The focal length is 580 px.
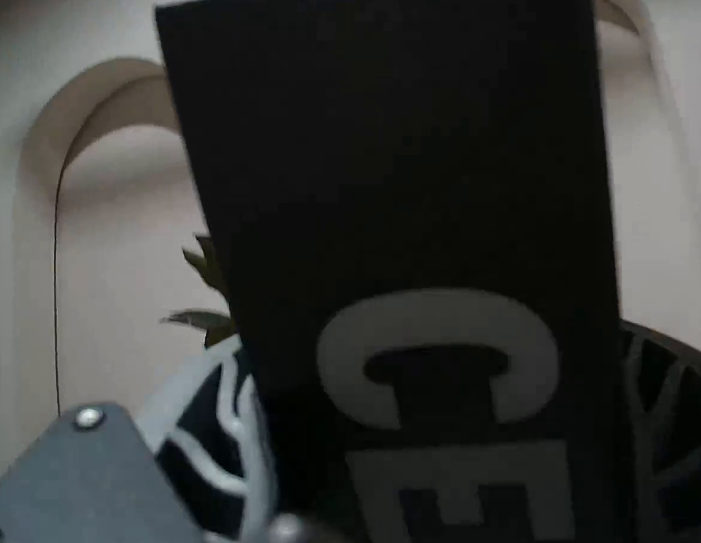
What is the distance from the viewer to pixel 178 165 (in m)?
1.97

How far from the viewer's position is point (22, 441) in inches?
76.19

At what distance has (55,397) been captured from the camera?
210.6 centimetres

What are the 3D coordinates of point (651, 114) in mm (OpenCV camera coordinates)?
(770, -385, 1354)

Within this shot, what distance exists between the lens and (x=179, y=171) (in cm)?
196.1

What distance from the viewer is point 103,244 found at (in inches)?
81.71

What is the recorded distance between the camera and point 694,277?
4.265 feet

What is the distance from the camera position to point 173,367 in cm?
191.5

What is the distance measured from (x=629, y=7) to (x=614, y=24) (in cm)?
7.6

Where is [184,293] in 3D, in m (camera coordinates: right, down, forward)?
(-0.516, 0.073, 1.914)

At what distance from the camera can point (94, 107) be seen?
6.959ft

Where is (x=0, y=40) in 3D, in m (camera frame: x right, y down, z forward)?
(-1.350, -0.826, 2.134)

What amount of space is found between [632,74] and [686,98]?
0.24 metres

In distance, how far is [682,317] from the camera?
1.31 m
